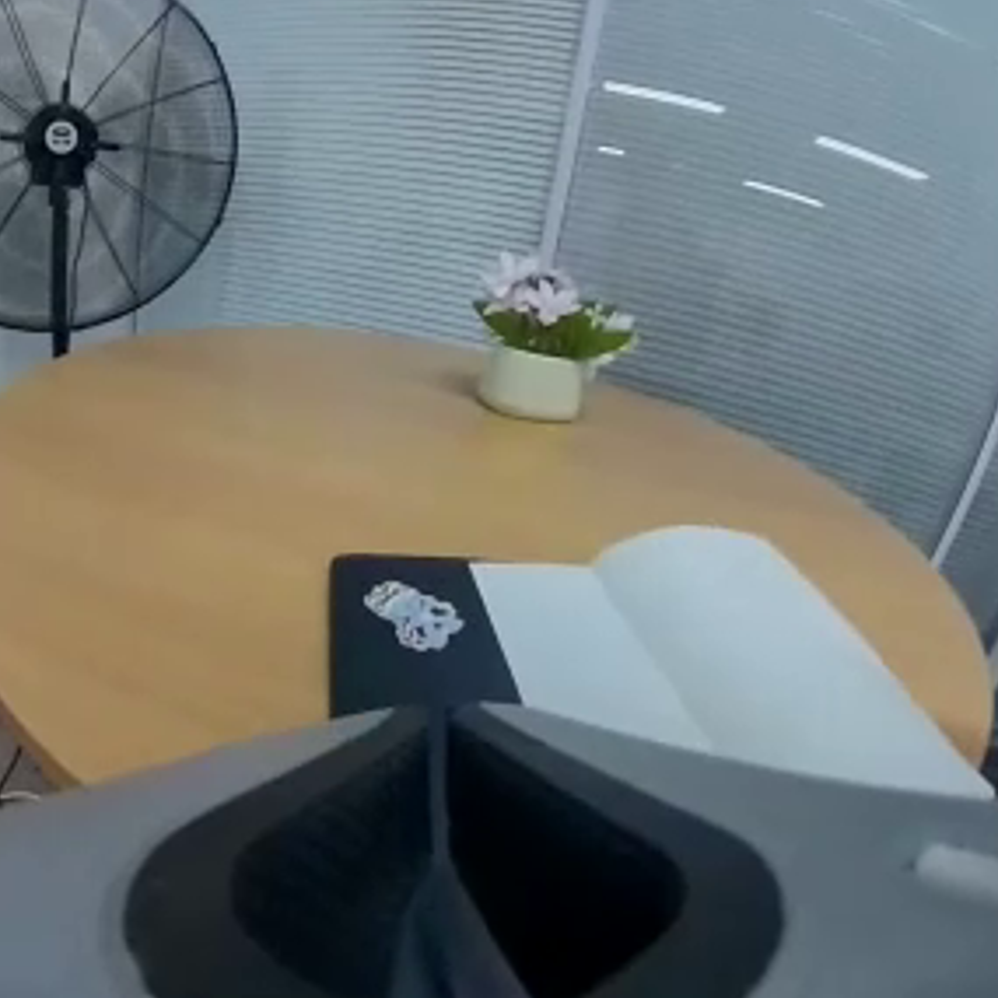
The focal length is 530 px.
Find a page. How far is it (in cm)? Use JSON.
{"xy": [579, 660], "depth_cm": 22.5}
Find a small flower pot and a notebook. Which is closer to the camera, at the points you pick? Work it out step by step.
Small flower pot: pixel (523, 383), depth ≈ 60.6 cm
Notebook: pixel (484, 628), depth ≈ 23.3 cm
Comparison: 23.3 < 60.6
Answer: notebook
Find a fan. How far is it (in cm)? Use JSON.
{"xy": [50, 134], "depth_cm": 83.1}
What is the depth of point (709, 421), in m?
0.826
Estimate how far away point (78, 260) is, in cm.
100.6
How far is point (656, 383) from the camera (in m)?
1.065
